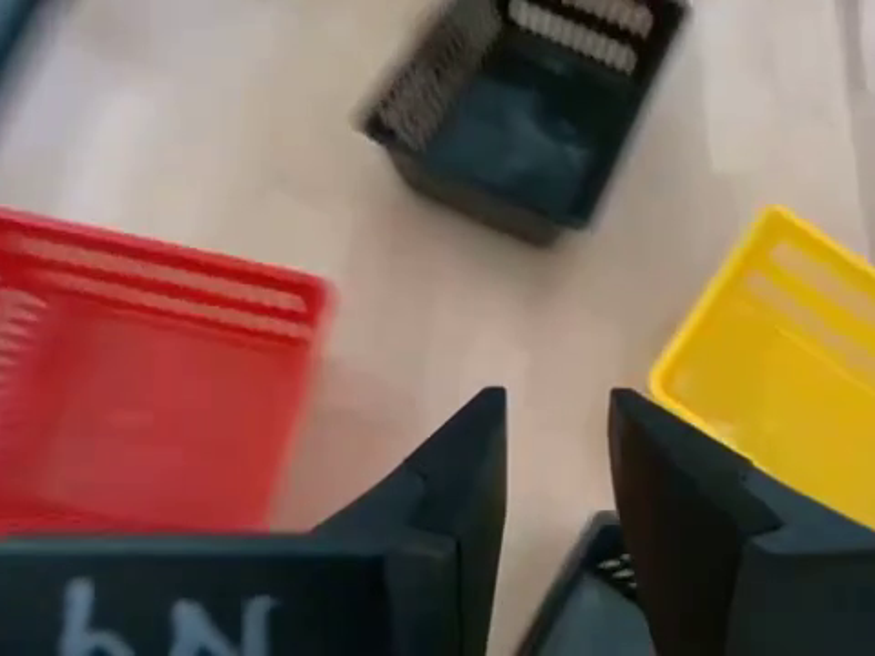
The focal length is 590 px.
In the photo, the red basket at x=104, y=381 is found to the left of the gripper.
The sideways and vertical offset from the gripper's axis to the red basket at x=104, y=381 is 0.184 m to the left and 0.055 m down.
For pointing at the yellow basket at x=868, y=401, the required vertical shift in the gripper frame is down.
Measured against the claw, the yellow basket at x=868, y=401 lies right.
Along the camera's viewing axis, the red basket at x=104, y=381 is 0.255 m out.
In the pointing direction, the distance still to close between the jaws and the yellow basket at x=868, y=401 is 0.171 m.
